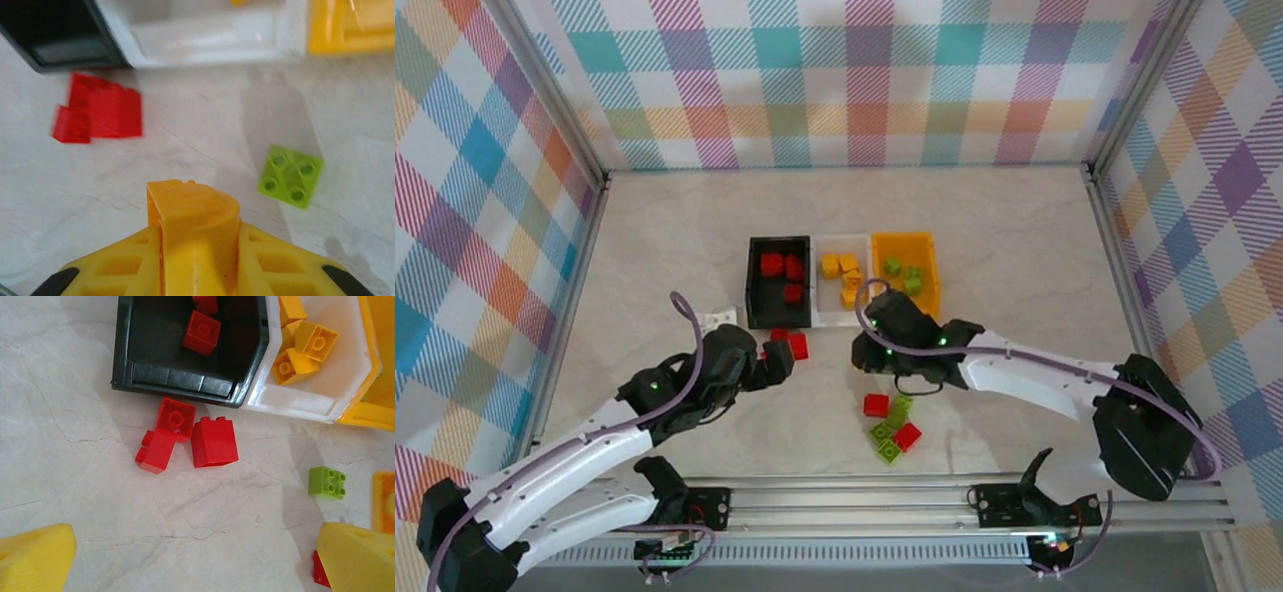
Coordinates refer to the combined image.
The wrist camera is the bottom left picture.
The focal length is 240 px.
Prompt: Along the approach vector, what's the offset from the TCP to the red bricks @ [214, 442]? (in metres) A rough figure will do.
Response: It's 0.12 m.

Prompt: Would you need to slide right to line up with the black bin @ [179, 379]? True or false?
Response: False.

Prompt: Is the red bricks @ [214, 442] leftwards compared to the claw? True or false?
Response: False.

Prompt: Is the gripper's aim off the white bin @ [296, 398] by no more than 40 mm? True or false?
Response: False.

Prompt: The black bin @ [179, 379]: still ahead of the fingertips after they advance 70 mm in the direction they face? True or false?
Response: True.

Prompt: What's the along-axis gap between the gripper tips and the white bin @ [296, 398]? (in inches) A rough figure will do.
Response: The white bin @ [296, 398] is 7 in ahead.

